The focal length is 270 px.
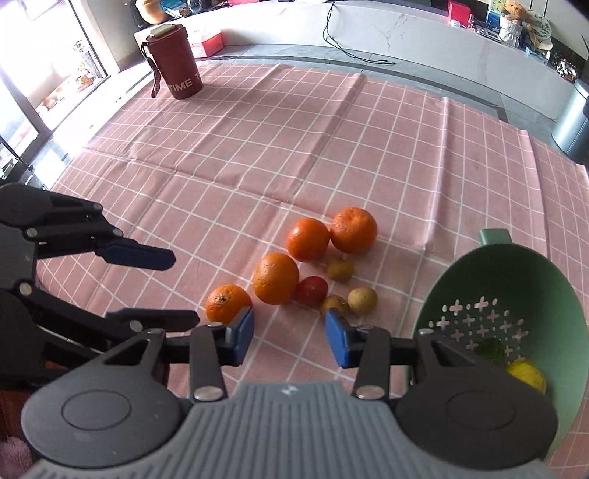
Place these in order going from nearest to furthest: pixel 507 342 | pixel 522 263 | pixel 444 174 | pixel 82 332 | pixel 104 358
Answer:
pixel 104 358 → pixel 82 332 → pixel 522 263 → pixel 507 342 → pixel 444 174

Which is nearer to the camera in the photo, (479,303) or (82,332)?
(82,332)

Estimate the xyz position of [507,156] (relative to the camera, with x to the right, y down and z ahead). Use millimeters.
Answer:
(338, -143, 313)

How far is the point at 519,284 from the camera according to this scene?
0.615 ft

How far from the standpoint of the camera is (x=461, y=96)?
1.009 meters

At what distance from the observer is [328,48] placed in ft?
4.330

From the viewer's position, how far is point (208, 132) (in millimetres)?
397

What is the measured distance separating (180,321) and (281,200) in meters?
0.199

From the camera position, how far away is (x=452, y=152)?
1.064ft

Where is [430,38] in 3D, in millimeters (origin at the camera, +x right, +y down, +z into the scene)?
(741, -1111, 1002)

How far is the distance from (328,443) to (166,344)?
68 mm

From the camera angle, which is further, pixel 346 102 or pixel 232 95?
pixel 232 95

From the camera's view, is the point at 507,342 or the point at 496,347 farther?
the point at 507,342

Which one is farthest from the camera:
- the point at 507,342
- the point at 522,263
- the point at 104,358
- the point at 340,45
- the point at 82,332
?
the point at 340,45

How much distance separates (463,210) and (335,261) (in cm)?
17.6

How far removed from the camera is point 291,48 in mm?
1359

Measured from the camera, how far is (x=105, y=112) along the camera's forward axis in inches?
57.25

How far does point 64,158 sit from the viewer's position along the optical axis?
1.312m

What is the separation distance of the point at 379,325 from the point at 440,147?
0.267m

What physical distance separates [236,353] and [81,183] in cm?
51.7

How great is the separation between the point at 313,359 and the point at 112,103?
2.161 m

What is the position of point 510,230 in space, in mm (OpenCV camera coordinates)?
(270, -22, 259)

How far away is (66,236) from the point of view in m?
0.120
